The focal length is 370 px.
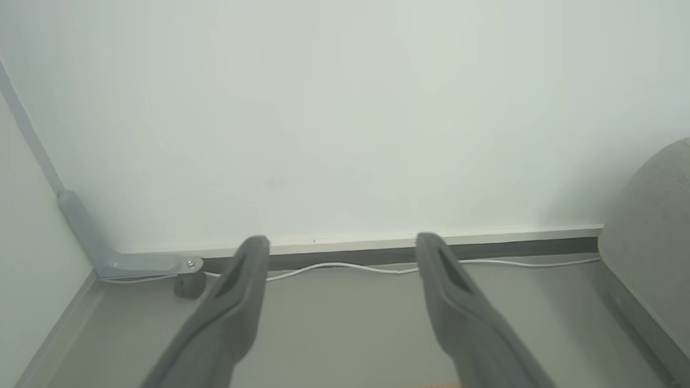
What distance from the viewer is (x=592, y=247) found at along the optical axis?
2.663 ft

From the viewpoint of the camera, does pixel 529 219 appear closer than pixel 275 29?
No

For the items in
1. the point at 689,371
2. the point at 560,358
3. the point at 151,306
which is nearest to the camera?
the point at 689,371

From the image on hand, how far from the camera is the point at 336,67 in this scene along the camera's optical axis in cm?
59.8

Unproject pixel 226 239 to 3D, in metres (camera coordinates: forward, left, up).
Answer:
(0.784, 0.248, -0.096)

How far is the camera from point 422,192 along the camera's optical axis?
73.4cm

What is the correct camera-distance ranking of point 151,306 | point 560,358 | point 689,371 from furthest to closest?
point 151,306 → point 560,358 → point 689,371

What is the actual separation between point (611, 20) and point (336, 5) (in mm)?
421

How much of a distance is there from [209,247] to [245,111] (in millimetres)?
326

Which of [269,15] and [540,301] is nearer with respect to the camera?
[269,15]

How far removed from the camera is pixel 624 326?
2.126ft

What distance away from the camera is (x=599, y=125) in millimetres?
662

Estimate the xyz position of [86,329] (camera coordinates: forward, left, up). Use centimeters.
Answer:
(71.0, 51.0, -26.8)

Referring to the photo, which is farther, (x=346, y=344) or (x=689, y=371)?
(x=346, y=344)

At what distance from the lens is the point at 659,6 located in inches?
21.74

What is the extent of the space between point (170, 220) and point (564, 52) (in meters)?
0.776

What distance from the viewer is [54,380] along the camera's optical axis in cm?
61.8

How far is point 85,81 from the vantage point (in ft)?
1.950

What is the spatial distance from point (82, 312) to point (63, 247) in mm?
147

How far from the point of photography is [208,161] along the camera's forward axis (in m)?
0.683

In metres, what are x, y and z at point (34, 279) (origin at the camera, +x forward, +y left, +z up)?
(0.590, 0.508, -0.140)

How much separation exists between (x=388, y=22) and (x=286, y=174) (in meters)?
0.313

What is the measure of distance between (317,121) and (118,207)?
436 millimetres
